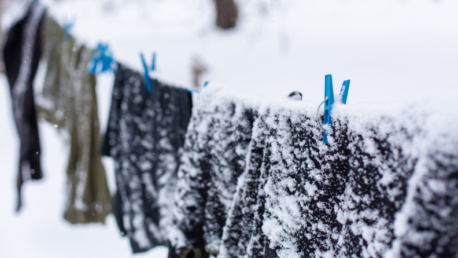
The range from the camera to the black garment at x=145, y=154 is 0.744 meters.
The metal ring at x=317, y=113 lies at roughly 0.333 meters from the camera.
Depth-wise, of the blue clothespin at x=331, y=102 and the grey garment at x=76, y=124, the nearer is the blue clothespin.
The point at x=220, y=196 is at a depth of 0.508 meters.
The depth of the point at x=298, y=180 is 0.379 meters.
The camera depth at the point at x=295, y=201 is 0.383 meters.
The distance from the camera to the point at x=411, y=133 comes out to 0.269 meters.
